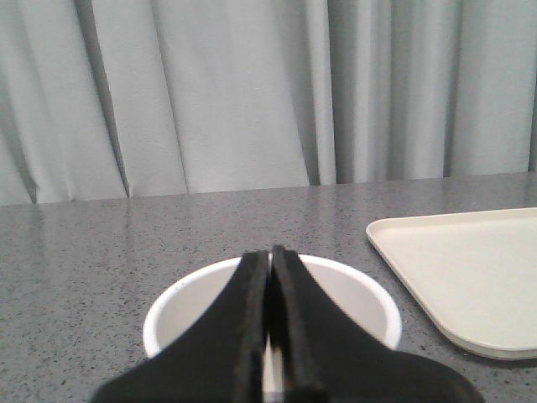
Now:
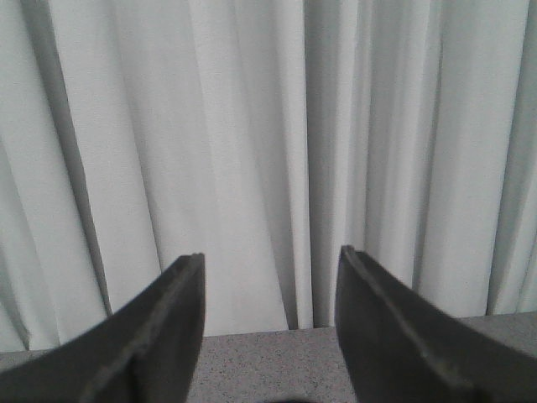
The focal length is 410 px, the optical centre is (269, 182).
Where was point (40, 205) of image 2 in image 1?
[47, 30]
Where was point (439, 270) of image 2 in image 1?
[472, 127]
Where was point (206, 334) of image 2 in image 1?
[222, 193]
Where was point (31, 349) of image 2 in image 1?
[38, 202]
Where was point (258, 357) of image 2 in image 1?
[276, 201]
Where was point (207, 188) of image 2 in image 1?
[220, 20]
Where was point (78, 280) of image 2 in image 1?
[87, 121]
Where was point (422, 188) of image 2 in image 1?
[451, 29]
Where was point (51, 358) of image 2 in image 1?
on the gripper
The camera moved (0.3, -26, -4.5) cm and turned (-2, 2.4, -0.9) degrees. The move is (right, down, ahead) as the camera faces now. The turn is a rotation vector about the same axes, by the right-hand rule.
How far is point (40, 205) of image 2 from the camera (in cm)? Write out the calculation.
Same point in image 1: (47, 30)
Lens distortion: small
With the camera's turn undone = (47, 30) rotated by (2, -2.4, 0.9) degrees = (24, 6)
Shift in y = 6 − 205 = -199 px
Pixels from centre = 6 − 182 = -176 px
Depth = (focal length × move down − pixels from centre × move ahead) ÷ shift = (410 × (-26) − (-176) × (-4.5)) ÷ (-199) = (-10660 − 792) ÷ (-199) = -11452 ÷ (-199) = 57.5 cm
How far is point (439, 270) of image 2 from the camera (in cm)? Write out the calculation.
Same point in image 1: (472, 127)
Lens distortion: small
With the camera's turn undone = (472, 127) rotated by (2, -2.4, 0.9) degrees = (453, 117)
Shift in y = 117 − 270 = -153 px
Pixels from centre = 117 − 182 = -65 px
Depth = (focal length × move down − pixels from centre × move ahead) ÷ shift = (410 × (-26) − (-65) × (-4.5)) ÷ (-153) = (-10660 − 292.5) ÷ (-153) = -10952.5 ÷ (-153) = 71.6 cm
